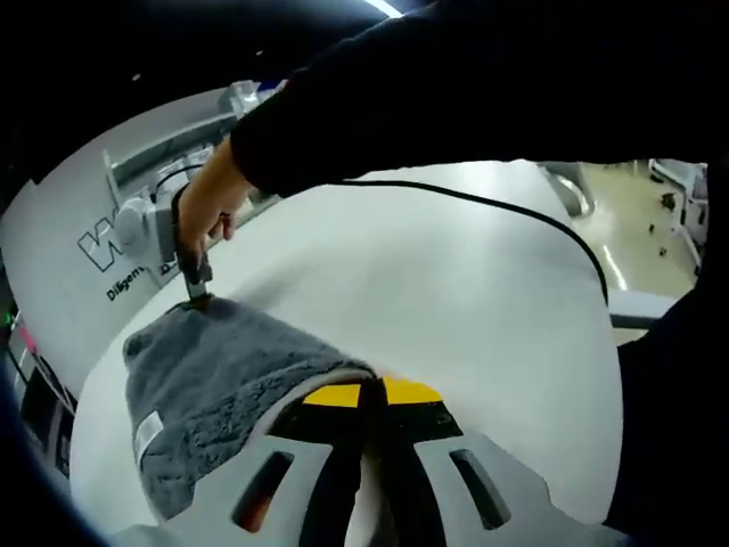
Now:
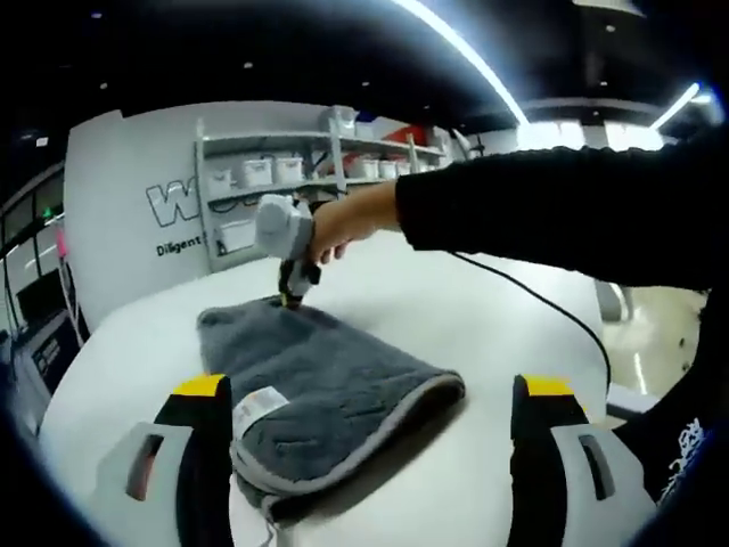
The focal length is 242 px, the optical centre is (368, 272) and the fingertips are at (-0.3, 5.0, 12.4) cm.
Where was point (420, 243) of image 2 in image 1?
[280, 189]
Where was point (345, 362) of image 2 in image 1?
[227, 363]
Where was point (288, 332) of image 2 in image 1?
[186, 340]
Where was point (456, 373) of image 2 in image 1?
[360, 364]
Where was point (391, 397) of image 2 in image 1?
[248, 414]
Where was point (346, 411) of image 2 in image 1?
[201, 438]
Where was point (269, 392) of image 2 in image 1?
[153, 419]
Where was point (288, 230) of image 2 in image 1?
[148, 231]
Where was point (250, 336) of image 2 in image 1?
[156, 355]
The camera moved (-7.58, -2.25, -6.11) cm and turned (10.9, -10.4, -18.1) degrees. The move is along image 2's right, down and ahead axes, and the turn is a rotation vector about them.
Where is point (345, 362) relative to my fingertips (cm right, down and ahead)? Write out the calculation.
Match in image 1: (227, 363)
Lens distortion: too large to triangulate
Depth by eye ≈ 21.2 cm
Right of the camera ≈ -2.1 cm
Down from the camera ≈ 8.4 cm
From the fingertips = (right, down, depth) − fingertips = (-2.1, 8.4, 21.2) − (-0.3, 5.0, 12.4) = (-1.8, 3.4, 8.8) cm
Between the fingers? no
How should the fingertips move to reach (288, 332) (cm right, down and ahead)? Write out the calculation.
Match in image 1: (186, 340)
Lens distortion: too large to triangulate
Depth by eye ≈ 27.2 cm
Right of the camera ≈ -9.5 cm
Down from the camera ≈ 7.2 cm
From the fingertips = (right, down, depth) − fingertips = (-9.5, 7.2, 27.2) − (-0.3, 5.0, 12.4) = (-9.2, 2.2, 14.8) cm
Between the fingers? no
